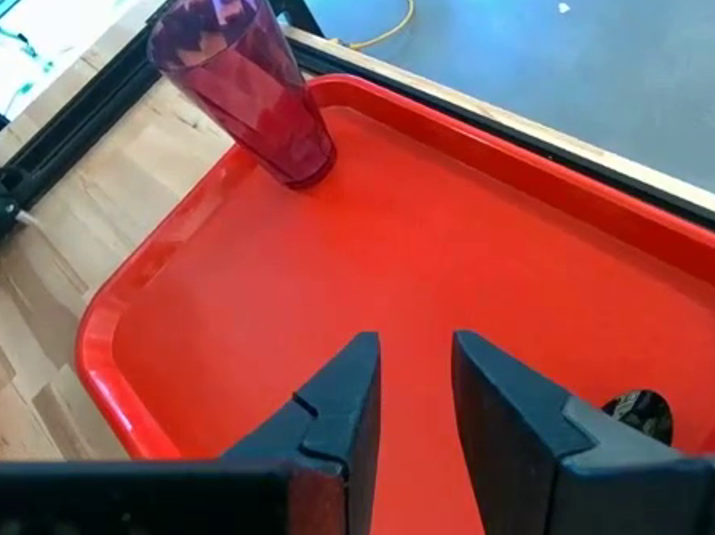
> How far is the surface at (x=424, y=24) from me, looking through this camera?
Options: 1.05 m | 1.83 m
1.83 m
> In this picture, how far from the camera is the surface at (x=11, y=155)?
Options: 0.64 m | 0.29 m
0.64 m
> Estimate the distance between the camera and the surface at (x=450, y=443).
Options: 0.33 m | 0.15 m | 0.07 m | 0.71 m
0.33 m
